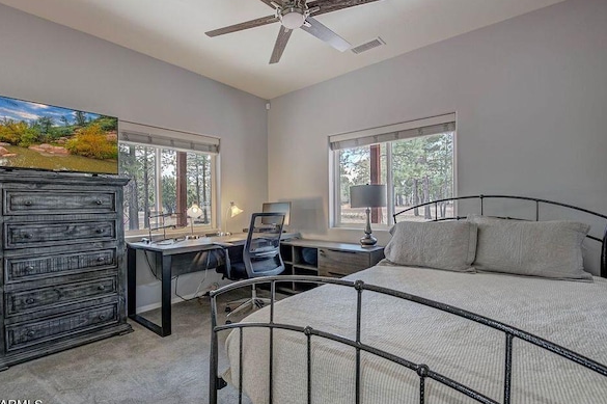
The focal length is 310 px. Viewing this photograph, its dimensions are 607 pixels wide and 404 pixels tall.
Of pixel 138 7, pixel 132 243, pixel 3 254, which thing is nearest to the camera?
pixel 3 254

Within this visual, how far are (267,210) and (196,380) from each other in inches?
92.0

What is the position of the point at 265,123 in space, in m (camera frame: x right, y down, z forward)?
(-0.59, -1.20, 4.69)

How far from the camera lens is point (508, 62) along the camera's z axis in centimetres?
279

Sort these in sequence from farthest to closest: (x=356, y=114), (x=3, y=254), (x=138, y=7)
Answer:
(x=356, y=114), (x=138, y=7), (x=3, y=254)

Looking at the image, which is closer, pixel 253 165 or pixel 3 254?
pixel 3 254

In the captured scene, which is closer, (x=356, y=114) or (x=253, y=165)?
(x=356, y=114)

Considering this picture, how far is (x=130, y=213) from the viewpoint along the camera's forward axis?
10.8ft

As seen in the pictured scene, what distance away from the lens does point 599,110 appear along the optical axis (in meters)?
2.42

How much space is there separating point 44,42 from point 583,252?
4.82 metres

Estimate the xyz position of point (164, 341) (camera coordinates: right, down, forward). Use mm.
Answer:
(-1165, 1164, 2554)

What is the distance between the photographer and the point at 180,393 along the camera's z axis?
6.06 ft

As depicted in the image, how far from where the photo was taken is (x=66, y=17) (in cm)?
263

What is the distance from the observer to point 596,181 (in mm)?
2427

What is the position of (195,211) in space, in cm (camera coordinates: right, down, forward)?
(-125, 11, 354)

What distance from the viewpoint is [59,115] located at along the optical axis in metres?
2.64

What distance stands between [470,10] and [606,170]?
1646 millimetres

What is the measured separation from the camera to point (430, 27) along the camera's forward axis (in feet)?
9.44

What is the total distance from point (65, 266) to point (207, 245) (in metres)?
1.12

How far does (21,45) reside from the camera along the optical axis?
2.54 metres

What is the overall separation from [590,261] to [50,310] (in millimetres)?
4198

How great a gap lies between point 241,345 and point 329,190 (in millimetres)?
2914

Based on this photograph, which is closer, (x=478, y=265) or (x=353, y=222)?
(x=478, y=265)
